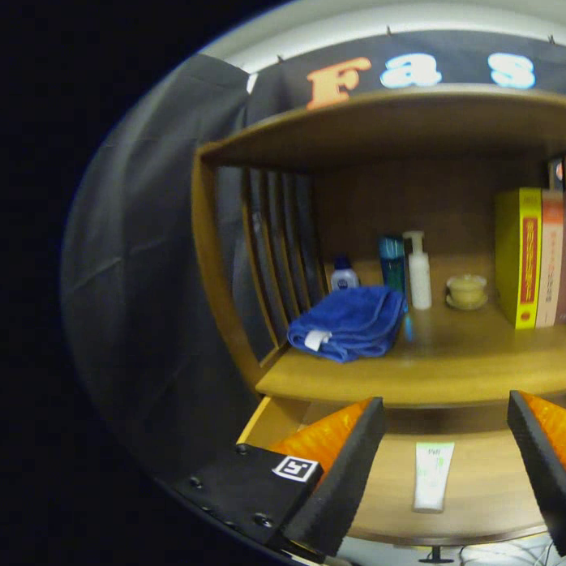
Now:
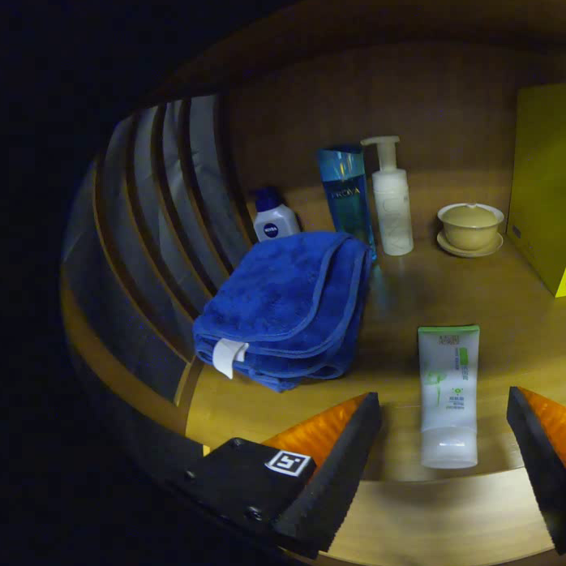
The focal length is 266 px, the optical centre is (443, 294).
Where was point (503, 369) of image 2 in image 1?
[471, 356]
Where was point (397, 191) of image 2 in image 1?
[422, 267]
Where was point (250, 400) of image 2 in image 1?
[321, 367]
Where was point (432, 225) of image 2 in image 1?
[444, 291]
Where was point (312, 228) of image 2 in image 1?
[371, 284]
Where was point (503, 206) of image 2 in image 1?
[489, 277]
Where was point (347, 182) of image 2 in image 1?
[394, 259]
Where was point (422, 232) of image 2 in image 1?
[438, 296]
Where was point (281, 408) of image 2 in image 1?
[343, 370]
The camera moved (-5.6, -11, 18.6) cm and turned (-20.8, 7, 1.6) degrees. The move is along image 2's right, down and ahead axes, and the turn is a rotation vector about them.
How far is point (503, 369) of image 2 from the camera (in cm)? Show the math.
Same point in image 1: (471, 356)
Lens distortion: too large to triangulate
Depth: about 21.2 cm
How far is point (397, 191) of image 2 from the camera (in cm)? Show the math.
Same point in image 1: (422, 267)
Lens distortion: too large to triangulate
Depth: about 29.5 cm
